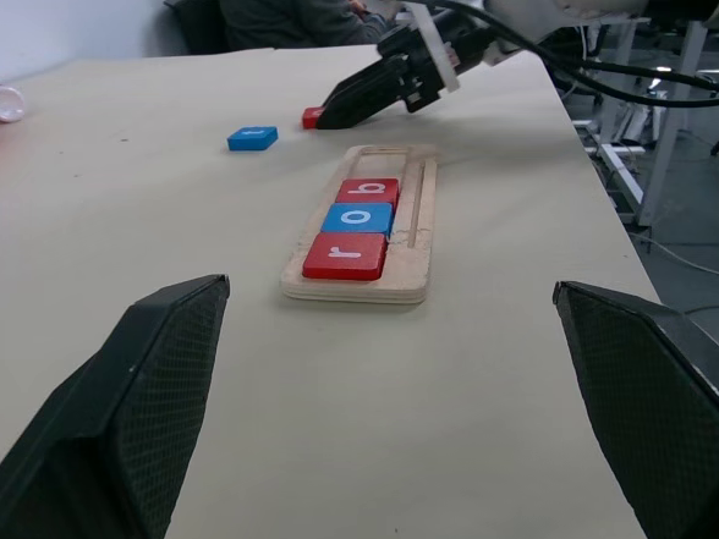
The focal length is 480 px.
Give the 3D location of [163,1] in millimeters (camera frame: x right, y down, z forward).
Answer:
(-388, -531, 929)

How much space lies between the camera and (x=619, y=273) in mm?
202

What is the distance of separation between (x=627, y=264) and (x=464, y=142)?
0.154m

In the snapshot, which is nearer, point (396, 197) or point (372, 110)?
point (396, 197)

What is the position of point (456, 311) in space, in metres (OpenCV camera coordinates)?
(0.038, 0.016, 0.188)

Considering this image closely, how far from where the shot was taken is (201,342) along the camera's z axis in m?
0.085

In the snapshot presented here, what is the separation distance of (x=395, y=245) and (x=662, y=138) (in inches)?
56.81

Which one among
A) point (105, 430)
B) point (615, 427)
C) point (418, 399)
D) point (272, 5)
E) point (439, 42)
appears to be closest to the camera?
point (105, 430)

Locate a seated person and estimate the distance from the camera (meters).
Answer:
[290, 5], 1.032 meters

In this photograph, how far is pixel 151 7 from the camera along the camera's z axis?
2.967 feet

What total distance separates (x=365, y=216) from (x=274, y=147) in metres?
0.158

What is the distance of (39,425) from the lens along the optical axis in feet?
0.186

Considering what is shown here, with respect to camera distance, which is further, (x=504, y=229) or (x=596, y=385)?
(x=504, y=229)

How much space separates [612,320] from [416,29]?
0.979 ft

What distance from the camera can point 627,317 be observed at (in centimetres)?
7.6

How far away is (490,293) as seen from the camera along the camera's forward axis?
19.6cm

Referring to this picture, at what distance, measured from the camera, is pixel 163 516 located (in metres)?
0.069

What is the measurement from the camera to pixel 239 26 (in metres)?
1.032
